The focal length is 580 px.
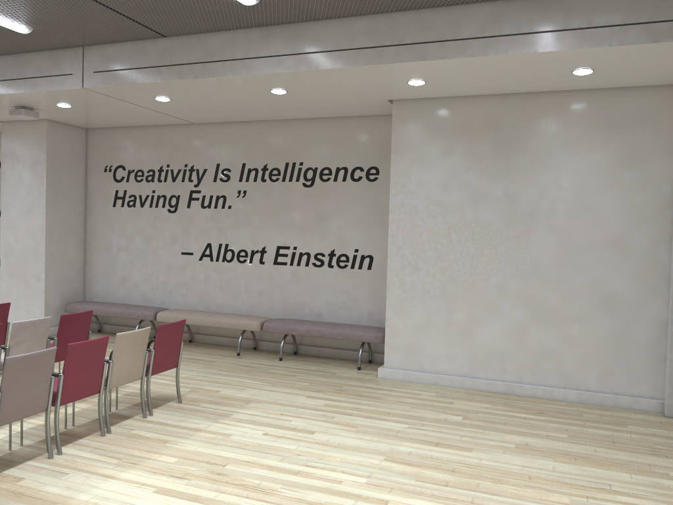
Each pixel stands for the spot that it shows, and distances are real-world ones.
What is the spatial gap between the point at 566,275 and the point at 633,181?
124cm

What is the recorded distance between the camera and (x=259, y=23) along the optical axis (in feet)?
20.1

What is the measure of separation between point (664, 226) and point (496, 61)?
262cm

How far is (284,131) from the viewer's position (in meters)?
8.78

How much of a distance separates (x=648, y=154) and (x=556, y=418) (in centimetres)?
299

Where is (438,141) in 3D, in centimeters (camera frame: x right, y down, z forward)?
(124, -136, 711)

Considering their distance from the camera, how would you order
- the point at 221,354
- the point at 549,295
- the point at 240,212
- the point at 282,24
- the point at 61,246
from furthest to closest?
1. the point at 61,246
2. the point at 240,212
3. the point at 221,354
4. the point at 549,295
5. the point at 282,24

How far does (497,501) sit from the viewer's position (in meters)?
4.05

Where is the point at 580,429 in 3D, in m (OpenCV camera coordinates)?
(2.37, 1.71, 5.65)

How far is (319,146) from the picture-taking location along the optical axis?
858 cm

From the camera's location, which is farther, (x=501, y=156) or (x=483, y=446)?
(x=501, y=156)

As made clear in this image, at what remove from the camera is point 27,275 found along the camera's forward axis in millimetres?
9571

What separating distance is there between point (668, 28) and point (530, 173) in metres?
2.17

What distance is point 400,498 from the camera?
404 centimetres

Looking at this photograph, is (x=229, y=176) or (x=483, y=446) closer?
(x=483, y=446)

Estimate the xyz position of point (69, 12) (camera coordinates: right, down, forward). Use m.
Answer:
(-2.73, -2.46, 5.96)

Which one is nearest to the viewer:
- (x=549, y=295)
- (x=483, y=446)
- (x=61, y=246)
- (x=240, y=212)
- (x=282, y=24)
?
(x=483, y=446)

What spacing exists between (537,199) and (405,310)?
2.06 meters

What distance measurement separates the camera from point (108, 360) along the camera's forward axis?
202 inches

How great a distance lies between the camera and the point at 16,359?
4143 mm

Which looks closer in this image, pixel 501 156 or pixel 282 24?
pixel 282 24

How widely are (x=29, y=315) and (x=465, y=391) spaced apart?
7118mm

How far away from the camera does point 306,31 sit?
603 centimetres
